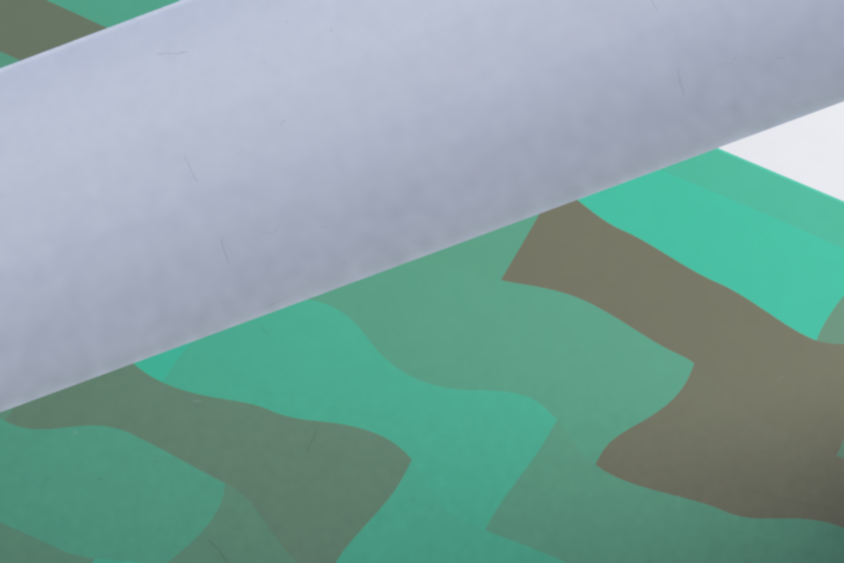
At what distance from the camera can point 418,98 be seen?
0.56 meters

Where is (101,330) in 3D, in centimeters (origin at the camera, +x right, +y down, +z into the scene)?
(-6.1, 0.9, 57.5)

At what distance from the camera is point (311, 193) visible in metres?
0.56

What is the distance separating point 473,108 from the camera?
559 mm

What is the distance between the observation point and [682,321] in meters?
0.98

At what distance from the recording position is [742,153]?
171.5 cm

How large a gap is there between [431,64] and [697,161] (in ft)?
1.51

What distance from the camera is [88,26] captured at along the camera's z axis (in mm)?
1038

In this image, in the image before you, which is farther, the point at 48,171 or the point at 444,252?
the point at 444,252

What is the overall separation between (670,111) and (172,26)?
0.312ft

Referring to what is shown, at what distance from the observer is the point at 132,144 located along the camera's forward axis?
22.13 inches

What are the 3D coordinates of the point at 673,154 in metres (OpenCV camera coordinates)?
(0.048, -0.024, 0.579)

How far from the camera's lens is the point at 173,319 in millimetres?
577

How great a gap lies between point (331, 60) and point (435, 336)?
0.42 meters

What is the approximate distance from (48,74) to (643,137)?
4.45 inches

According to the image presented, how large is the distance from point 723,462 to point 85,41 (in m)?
0.42

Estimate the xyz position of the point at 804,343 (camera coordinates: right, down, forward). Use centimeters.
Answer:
(12.3, 2.0, 97.7)

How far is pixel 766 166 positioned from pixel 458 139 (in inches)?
45.84

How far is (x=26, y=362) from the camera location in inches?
22.70

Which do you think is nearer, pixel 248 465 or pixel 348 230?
pixel 348 230

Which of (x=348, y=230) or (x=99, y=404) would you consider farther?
(x=99, y=404)
